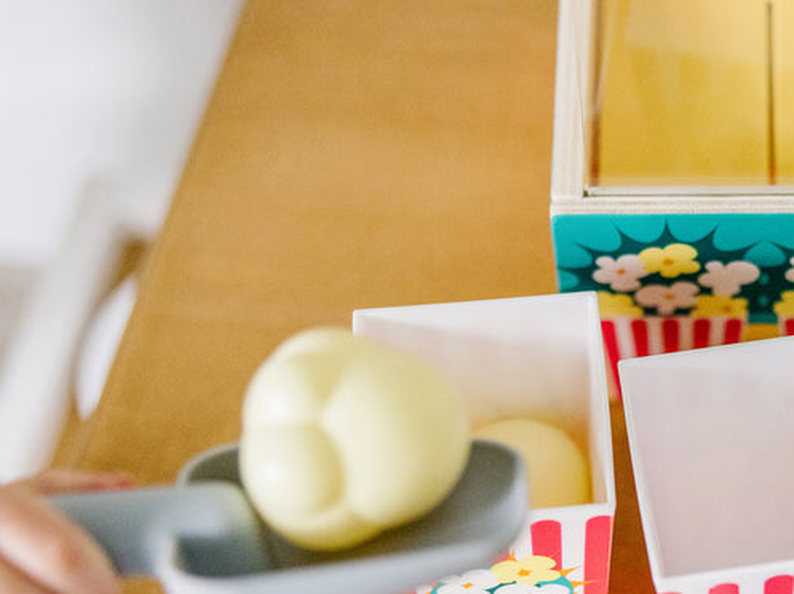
Input: Give me the depth of the point at 665,323.
(a) 28.0 centimetres
(b) 58.5 centimetres
(c) 84.6 centimetres
(d) 40.5 centimetres
Output: b
Input: Which is the closer of the two, the tipped popcorn box at 770,511 or the gray wooden scoop?
(a) the gray wooden scoop
(b) the tipped popcorn box
Output: a
Input: The point at 382,449 vs the point at 713,510: is the first one nearer the camera?
(a) Yes
(b) No
Output: a
Input: In this picture, how far from the camera is the point at 550,521?
(a) 48.2 centimetres
(b) 10.2 centimetres
(c) 22.2 centimetres
(d) 105.0 centimetres
Output: a
Input: Work out how far the point at 665,323 is from the tipped popcorn box at 770,511.
(a) 4.2 centimetres
(b) 2.6 centimetres
(c) 6.7 centimetres
(d) 10.7 centimetres
Output: c
Input: How far from the point at 713,510 is the gray wooden scoop at 280,574?
(a) 9.4 centimetres
(b) 17.2 centimetres
(c) 5.1 centimetres
(d) 2.8 centimetres
Output: b
Input: Distance from the point at 550,521 to the point at 382,449?
(a) 13.4 centimetres
(b) 7.1 centimetres
Output: b
